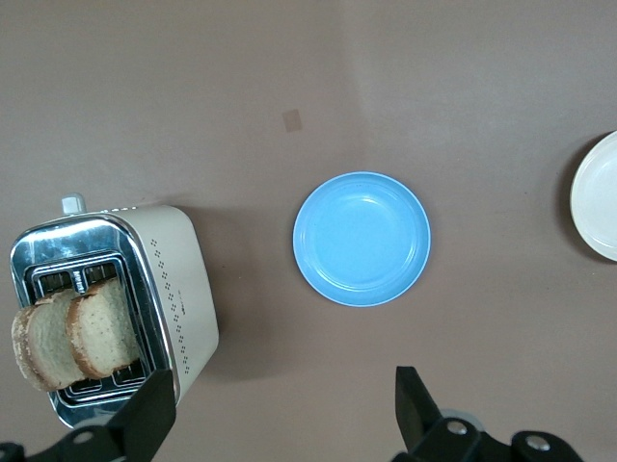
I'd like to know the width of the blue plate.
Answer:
about 19.8 cm
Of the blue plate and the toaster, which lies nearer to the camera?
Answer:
the toaster
